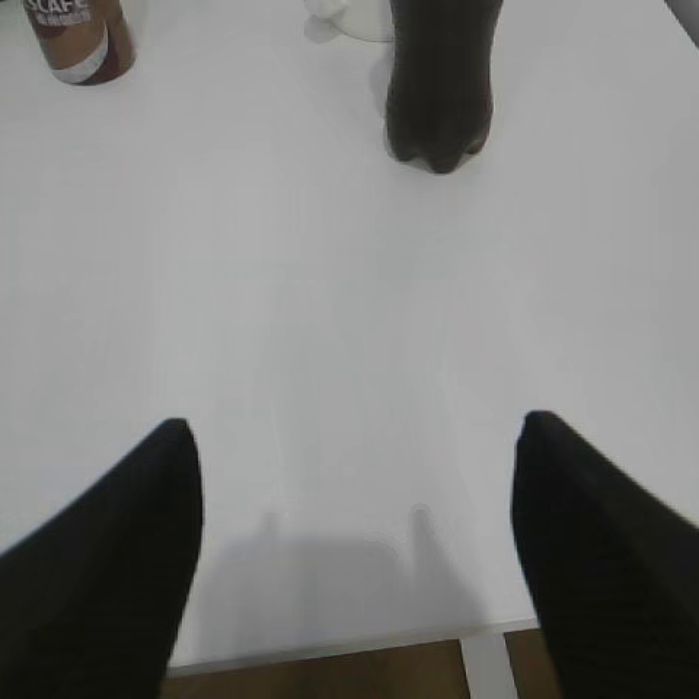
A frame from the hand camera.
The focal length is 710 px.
Robot self-check: advance 200 millimeters in gripper direction; still short of the coffee bottle at (83, 35)? Return a boolean.
True

left/right distance from the fingertips to the coffee bottle at (83, 35)
I need it in millimeters. No need to be exact. Use a full sentence.
The lateral move that lines the hand up with the coffee bottle at (83, 35) is 151 millimeters to the left.

How far from the tips of my gripper is the dark bottle at (440, 101)? I need it in millimeters. No need to be exact. Use a full sentence.
The distance separating the dark bottle at (440, 101) from the fingertips is 284 millimeters.

Find how much the coffee bottle at (83, 35) is above or below the end effector axis, per the wrist camera. I need it in millimeters. No need to be exact. Use a full sentence.
Aligning the fingers with the coffee bottle at (83, 35), as seen in the wrist camera, takes a vertical move of 52 millimeters up.

